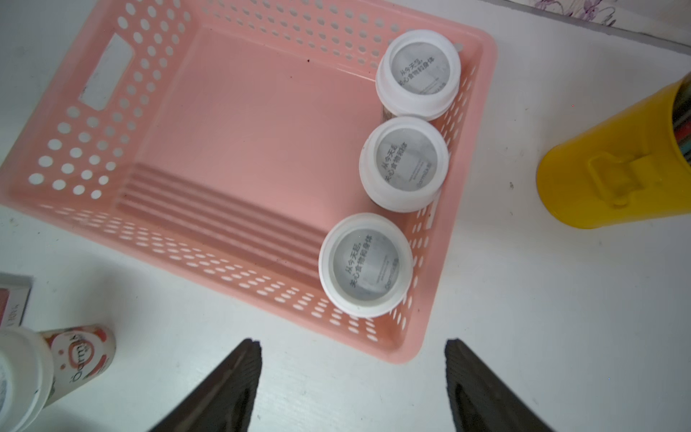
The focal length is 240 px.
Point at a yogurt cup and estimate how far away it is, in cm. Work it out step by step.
Location: (365, 254)
Edge pixels: (318, 265), (412, 265)
Size in pixels = 412 - 318 = 94 px
Actual size ~ 6.8 cm
Distance = focal length * actual size / size in pixels = 240 * 6.8 / 94 = 17.4 cm
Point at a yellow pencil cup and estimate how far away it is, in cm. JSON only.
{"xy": [615, 176], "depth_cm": 18.6}
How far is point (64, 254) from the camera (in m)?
0.260
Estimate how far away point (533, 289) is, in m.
0.249
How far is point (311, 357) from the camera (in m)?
0.241
